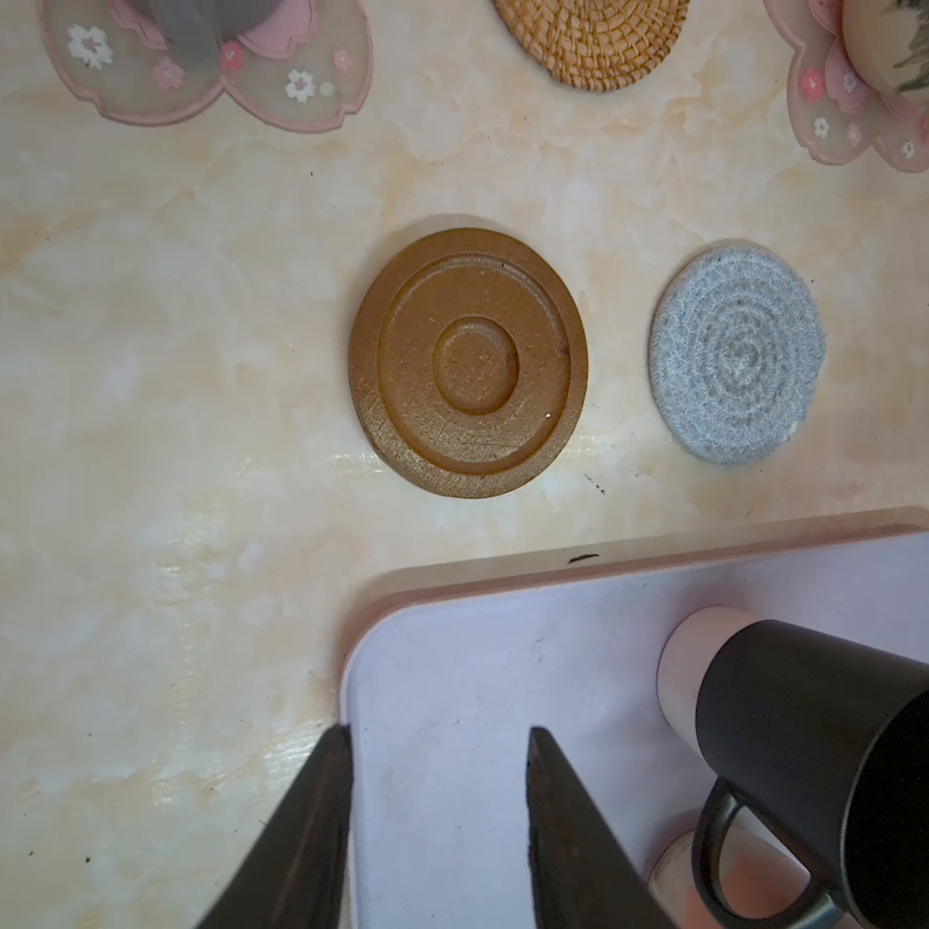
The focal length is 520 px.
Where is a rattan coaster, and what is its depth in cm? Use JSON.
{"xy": [590, 39], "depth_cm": 23.9}
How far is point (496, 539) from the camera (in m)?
0.245
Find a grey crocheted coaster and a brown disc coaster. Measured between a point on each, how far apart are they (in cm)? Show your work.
Grey crocheted coaster: pixel (735, 354), depth ≈ 26.8 cm
Brown disc coaster: pixel (468, 362), depth ≈ 23.1 cm
Offset across the image ≈ 14.0 cm
Depth offset = 26.8 - 23.1 = 3.7 cm
Straight-line distance = sqrt(offset across the image^2 + depth offset^2) = sqrt(14.0^2 + 3.7^2) = 14.5 cm
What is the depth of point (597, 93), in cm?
24.8
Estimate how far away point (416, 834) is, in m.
0.237
